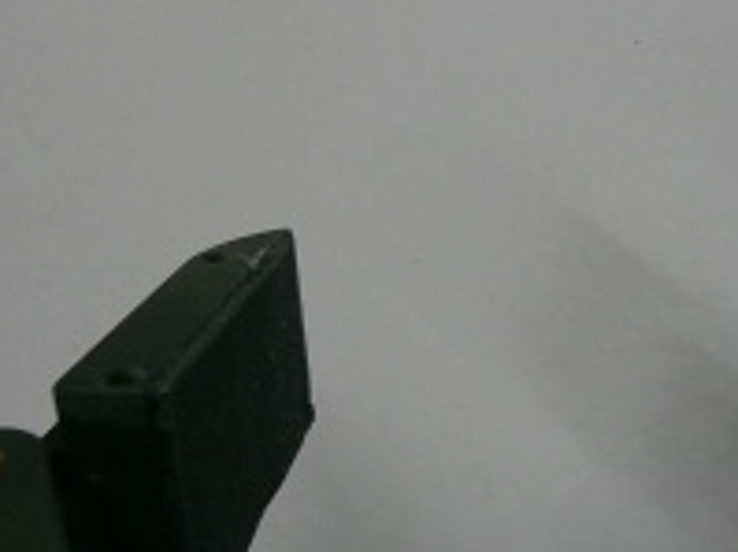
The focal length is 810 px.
Ranking pixel 691,524 and pixel 309,242 by depth, the farther comes out as pixel 309,242.
In the real scene, pixel 576,468 and pixel 24,513 are separated by 9.3 cm, point to point.
In this image, the depth of pixel 24,513 is roughly 6.9 cm.
The distance between the lens and pixel 576,468 is 13.6 cm.
A straight line from pixel 691,524 to pixel 1,524 would be 10.0 cm long.
